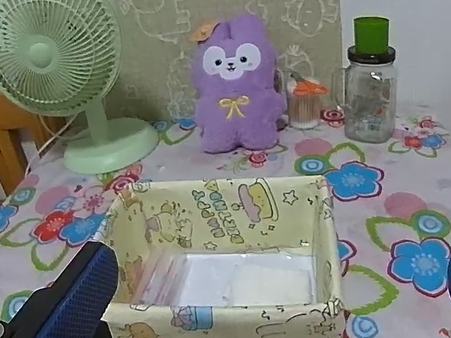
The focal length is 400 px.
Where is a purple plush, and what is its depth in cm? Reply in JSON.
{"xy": [239, 108], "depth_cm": 59.3}
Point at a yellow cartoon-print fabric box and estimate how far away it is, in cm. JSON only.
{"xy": [276, 213], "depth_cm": 37.1}
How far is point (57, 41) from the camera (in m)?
0.449
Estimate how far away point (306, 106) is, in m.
0.650
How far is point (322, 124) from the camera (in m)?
0.677
